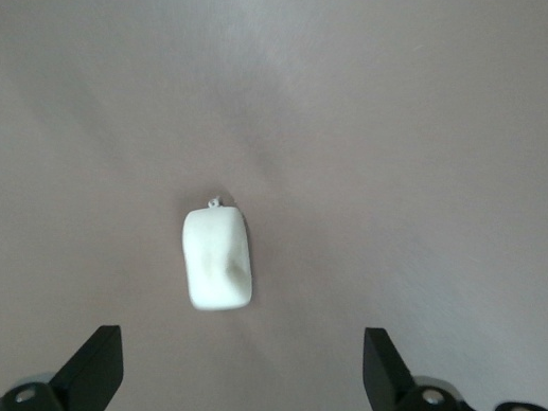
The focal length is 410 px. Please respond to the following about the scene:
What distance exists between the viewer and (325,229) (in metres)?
0.273

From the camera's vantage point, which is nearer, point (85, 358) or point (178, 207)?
point (85, 358)

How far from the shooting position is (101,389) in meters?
0.134

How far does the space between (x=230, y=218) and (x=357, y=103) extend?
0.353ft

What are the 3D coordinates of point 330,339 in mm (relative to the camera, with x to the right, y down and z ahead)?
(39, 92, 285)

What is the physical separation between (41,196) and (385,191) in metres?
0.234

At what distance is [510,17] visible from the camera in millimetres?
242

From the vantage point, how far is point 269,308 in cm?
28.5

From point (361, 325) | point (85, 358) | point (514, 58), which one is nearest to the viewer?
point (85, 358)

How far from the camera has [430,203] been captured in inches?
10.42

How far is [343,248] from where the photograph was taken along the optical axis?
0.898 ft

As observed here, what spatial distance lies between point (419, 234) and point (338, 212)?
54 mm

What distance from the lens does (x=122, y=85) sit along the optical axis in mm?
265

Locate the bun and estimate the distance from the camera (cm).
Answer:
(217,258), 24.5 cm

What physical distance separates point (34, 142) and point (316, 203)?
196 mm

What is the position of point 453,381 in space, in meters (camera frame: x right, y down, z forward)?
(0.123, 0.121, 0.284)

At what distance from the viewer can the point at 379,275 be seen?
0.275 meters

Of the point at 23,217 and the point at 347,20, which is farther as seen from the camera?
the point at 23,217
